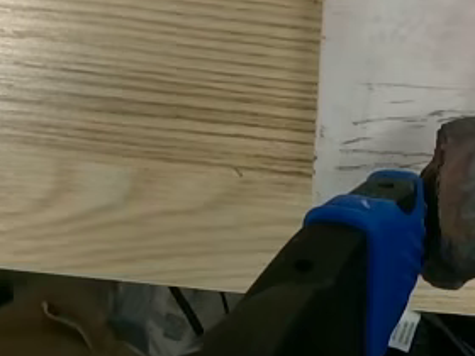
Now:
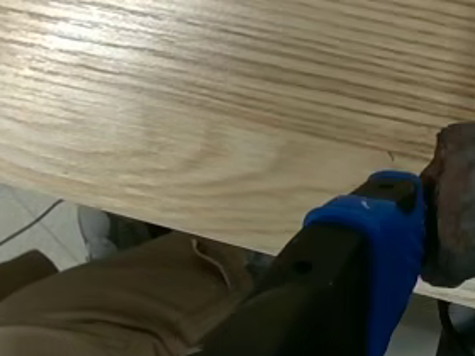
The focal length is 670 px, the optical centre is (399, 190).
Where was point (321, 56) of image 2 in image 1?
[163, 85]
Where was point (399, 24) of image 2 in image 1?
[232, 50]
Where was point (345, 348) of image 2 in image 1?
on the gripper
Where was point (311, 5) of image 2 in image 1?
[148, 39]
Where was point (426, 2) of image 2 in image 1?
[255, 28]
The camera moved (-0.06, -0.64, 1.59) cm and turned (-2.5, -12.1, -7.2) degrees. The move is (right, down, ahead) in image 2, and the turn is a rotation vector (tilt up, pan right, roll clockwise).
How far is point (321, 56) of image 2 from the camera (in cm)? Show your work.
In image 1: (163, 85)
Lens distortion: small
With the camera's turn undone = (163, 85) rotated by (2.5, 12.1, 7.2) degrees = (327, 41)
Disparity in y = 41 - 56 = -15 px
Pixels from centre = 41 - 190 = -149 px
Depth = (focal length * move down - pixels from centre * move ahead) / disparity = (670 * (-0.64) - (-149) * 1.59) / (-15) = (-428.8 - (-236.91)) / (-15) = -191.89 / (-15) = 12.8 cm
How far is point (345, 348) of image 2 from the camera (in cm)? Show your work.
In image 1: it moves with the camera, so can't triangulate
Depth by eye ~ 10.9 cm
